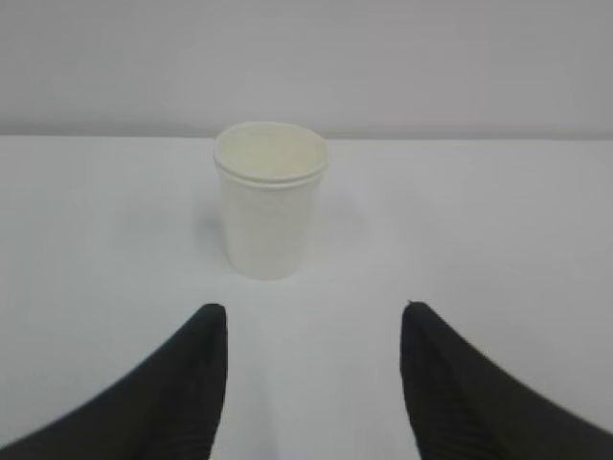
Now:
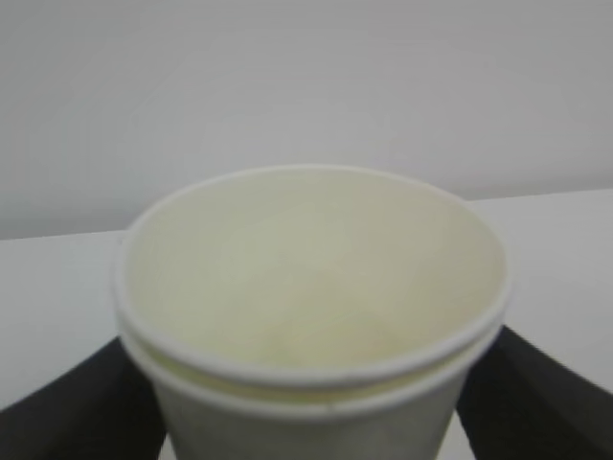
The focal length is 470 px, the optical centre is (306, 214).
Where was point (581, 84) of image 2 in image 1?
[453, 76]
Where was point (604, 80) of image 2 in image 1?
[467, 74]
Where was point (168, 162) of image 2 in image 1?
[204, 103]
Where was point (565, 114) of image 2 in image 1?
[443, 93]
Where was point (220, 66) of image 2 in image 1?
[238, 53]
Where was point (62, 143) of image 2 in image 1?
[148, 88]
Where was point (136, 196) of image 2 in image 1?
[184, 121]
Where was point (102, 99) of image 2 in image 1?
[173, 66]
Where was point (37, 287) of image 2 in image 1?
[141, 165]
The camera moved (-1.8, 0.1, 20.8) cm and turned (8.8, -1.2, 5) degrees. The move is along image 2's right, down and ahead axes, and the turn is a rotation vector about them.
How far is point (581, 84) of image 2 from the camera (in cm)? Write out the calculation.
In image 1: (453, 76)
Lens distortion: small
Corrected for the turn = (453, 76) rotated by (-8.8, 1.2, -5) degrees = (449, 139)
Parallax in x = 449 - 581 = -132 px
Pixels from centre = 449 - 306 = 143 px
Depth = (focal length · move right - pixels from centre · move ahead) / parallax = (470 · (-1.8) - 143 · 20.8) / (-132) = (-846 - 2974.4) / (-132) = -3820.4 / (-132) = 28.9 cm
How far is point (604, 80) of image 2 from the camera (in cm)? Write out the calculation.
In image 1: (467, 74)
Lens distortion: small
Corrected for the turn = (467, 74) rotated by (-8.8, 1.2, -5) degrees = (463, 136)
Parallax in x = 463 - 604 = -141 px
Pixels from centre = 463 - 306 = 157 px
Depth = (focal length · move right - pixels from centre · move ahead) / parallax = (470 · (-1.8) - 157 · 20.8) / (-141) = (-846 - 3265.6) / (-141) = -4111.6 / (-141) = 29.2 cm
